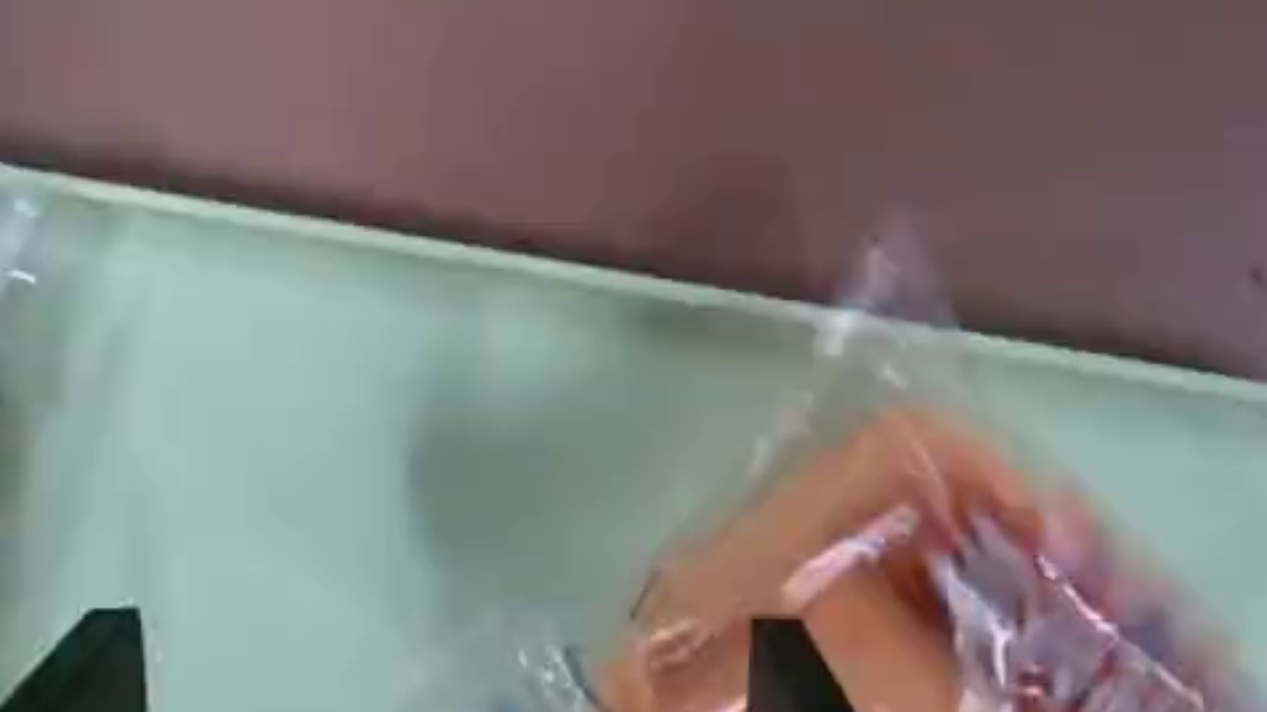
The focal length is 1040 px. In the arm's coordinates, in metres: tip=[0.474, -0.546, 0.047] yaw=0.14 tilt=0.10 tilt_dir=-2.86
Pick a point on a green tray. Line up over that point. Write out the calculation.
Green tray: at (317, 439)
Going straight down, the gripper lands at: (489, 522)
Error right in the picture ≈ -0.034 m
Error up in the picture ≈ 0.016 m
Picture right, in the arm's axes = (cos(yaw), sin(yaw)) = (cos(0.14), sin(0.14)) = (0.990, 0.140)
Picture up, in the arm's axes = (-sin(yaw), cos(yaw)) = (-0.140, 0.990)
Move = error right × picture right + error up × picture up = -0.034 × (0.990, 0.140) + 0.016 × (-0.140, 0.990) = (-0.036, 0.011) m
Target = tip + move = (0.474, -0.546) + (-0.036, 0.011) = (0.438, -0.535) m
Length of the move = √((-0.036)² + 0.011²) = 0.038 m
Already lined up (within 0.02 m)? 0.038 ≥ 0.02, so no
